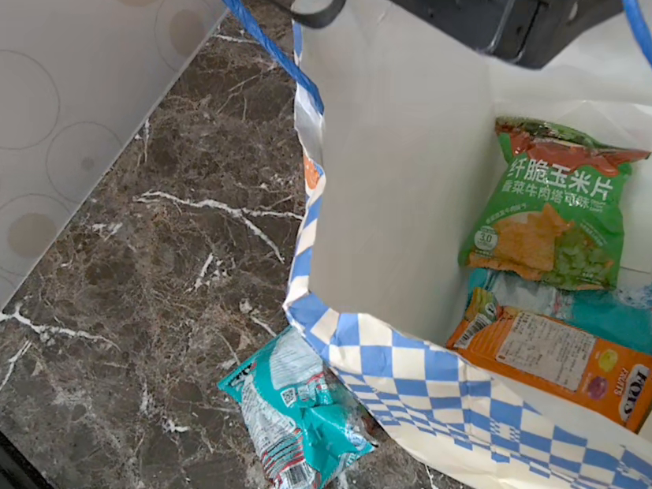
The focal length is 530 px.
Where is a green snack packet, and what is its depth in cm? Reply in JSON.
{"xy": [546, 233], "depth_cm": 44.1}
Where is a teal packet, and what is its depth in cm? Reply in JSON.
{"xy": [310, 424], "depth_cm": 40.1}
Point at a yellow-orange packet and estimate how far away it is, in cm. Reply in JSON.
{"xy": [515, 342], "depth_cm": 39.0}
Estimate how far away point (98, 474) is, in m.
0.502
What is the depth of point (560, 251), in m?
0.442
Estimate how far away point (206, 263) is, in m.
0.564
